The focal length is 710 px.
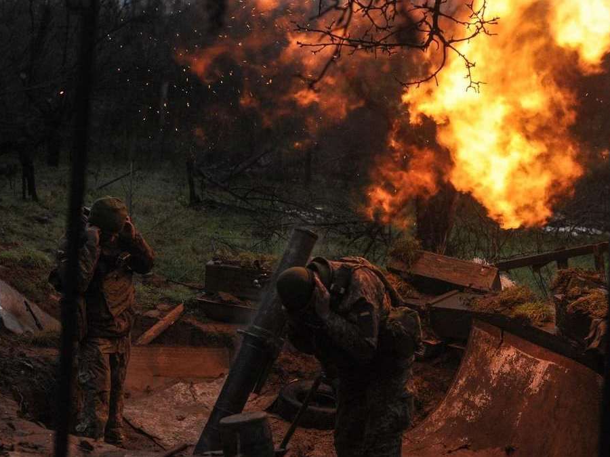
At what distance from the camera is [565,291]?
7025mm

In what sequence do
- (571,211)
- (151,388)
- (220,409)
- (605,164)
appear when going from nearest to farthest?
(220,409)
(151,388)
(571,211)
(605,164)

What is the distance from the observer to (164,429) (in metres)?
6.90

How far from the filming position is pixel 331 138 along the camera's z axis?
13.9 metres

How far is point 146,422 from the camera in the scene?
701 cm

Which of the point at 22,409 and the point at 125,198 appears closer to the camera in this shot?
the point at 22,409

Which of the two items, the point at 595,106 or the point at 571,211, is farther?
the point at 571,211

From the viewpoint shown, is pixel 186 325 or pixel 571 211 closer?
pixel 186 325

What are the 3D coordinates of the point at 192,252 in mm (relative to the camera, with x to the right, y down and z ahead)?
(-2240, 471, 14242)

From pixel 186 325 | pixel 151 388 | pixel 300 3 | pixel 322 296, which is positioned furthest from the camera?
pixel 300 3

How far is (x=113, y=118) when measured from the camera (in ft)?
86.1

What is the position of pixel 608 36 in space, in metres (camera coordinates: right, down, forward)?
(4.12, -2.61, 9.60)

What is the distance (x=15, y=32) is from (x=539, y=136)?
12.4m

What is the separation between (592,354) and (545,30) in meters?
5.41

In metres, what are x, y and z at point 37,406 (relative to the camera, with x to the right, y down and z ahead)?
(-2.46, 1.64, 6.64)

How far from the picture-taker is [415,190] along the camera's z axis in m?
11.0

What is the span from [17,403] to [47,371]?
37.3 inches

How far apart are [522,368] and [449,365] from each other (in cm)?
133

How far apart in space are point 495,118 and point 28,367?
668cm

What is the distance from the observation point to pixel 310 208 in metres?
11.9

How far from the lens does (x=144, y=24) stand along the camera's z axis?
19479 millimetres

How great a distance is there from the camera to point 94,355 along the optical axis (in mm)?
6018

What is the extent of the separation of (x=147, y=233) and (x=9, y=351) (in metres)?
8.62
